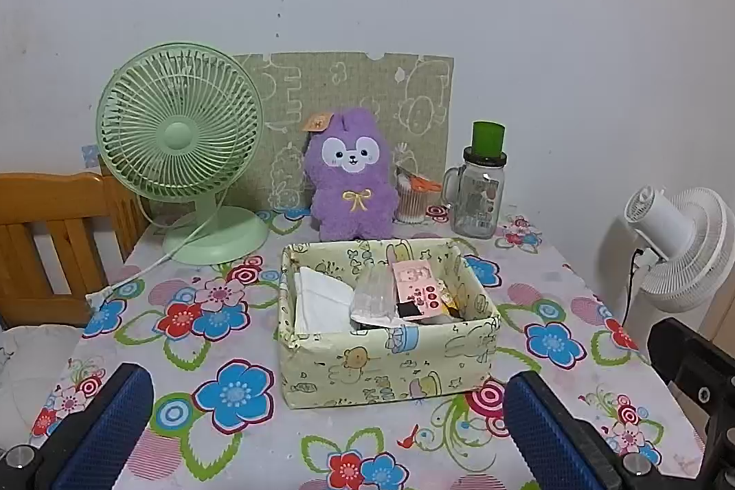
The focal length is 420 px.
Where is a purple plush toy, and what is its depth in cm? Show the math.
Pixel: (352, 179)
Edge pixels: (311, 181), (391, 170)
Span in pixels = sqrt((391 - 311)**2 + (181 - 170)**2) = 81 px
True span ~ 13.2 cm
Distance from the camera = focal length * true span / span in pixels = 420 * 13.2 / 81 = 68.4 cm
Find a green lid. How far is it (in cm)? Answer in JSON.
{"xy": [488, 139], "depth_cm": 61.2}
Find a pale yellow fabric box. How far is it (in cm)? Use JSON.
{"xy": [382, 365], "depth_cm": 35.4}
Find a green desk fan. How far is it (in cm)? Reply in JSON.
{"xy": [184, 138], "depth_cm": 48.3}
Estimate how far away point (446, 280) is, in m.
0.48
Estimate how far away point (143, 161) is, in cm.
49.3
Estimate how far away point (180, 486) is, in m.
0.31
